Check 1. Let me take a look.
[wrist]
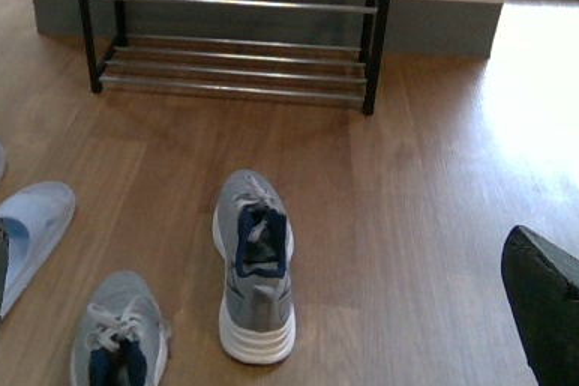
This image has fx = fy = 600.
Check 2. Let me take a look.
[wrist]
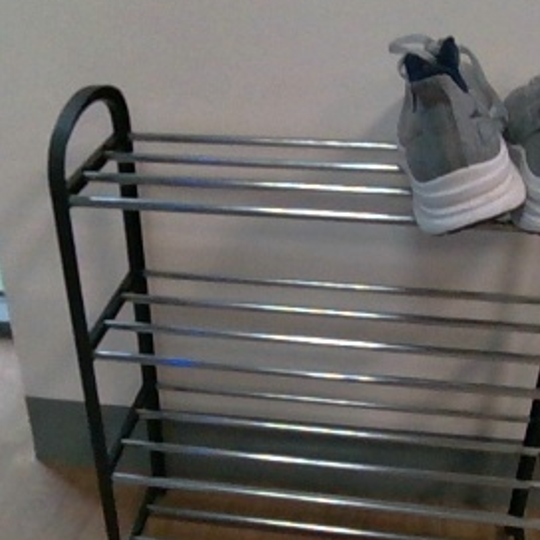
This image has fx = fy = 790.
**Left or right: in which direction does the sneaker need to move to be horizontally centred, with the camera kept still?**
Left.

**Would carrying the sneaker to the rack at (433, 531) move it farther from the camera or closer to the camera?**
Farther.

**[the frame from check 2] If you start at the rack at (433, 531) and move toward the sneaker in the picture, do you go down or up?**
Up.

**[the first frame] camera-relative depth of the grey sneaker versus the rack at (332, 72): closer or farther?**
Closer.

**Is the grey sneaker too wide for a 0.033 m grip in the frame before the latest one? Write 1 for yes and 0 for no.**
1

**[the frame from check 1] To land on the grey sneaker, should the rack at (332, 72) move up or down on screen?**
Down.

